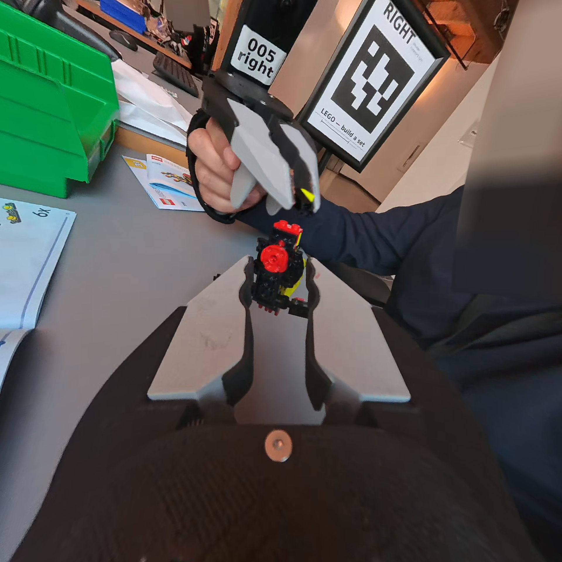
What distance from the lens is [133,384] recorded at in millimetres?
65

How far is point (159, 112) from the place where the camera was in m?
0.361

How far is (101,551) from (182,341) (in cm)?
4.7

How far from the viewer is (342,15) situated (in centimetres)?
405.8

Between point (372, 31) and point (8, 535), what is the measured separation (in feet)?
2.726

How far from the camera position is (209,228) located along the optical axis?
312 millimetres

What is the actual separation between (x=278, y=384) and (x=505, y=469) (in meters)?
0.228

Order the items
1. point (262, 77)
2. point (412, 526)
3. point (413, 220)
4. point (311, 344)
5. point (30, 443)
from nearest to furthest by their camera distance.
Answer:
point (412, 526)
point (311, 344)
point (30, 443)
point (262, 77)
point (413, 220)

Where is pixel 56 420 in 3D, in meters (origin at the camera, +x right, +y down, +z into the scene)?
(-0.113, 0.070, 0.118)

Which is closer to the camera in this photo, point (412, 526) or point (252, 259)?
point (412, 526)

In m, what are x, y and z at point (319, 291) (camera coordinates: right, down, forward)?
(0.017, 0.004, 0.101)

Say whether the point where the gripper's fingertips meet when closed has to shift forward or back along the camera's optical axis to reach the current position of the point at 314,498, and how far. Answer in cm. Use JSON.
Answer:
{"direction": "back", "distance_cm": 10.9}

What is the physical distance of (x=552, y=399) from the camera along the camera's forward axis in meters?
0.205

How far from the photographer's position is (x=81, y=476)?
0.049 m

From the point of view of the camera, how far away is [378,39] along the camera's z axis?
1.727ft

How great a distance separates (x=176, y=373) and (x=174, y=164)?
0.416 meters

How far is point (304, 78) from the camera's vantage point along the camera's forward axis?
4.596 metres

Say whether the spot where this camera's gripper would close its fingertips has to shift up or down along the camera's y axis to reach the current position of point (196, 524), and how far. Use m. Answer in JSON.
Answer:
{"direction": "down", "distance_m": 0.056}

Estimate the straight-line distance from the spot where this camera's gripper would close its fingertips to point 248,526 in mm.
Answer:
126

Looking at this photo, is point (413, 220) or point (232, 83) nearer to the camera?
point (232, 83)

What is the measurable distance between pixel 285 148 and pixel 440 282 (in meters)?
0.270

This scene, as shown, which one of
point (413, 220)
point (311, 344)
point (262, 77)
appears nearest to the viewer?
point (311, 344)

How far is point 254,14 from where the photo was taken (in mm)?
174

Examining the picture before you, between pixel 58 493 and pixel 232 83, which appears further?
pixel 232 83

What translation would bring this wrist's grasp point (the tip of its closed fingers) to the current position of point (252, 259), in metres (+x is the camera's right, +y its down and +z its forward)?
(-0.015, 0.003, -0.025)

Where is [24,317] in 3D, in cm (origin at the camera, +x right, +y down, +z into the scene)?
(-15.3, 2.2, 14.1)

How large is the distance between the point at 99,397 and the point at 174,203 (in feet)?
0.975
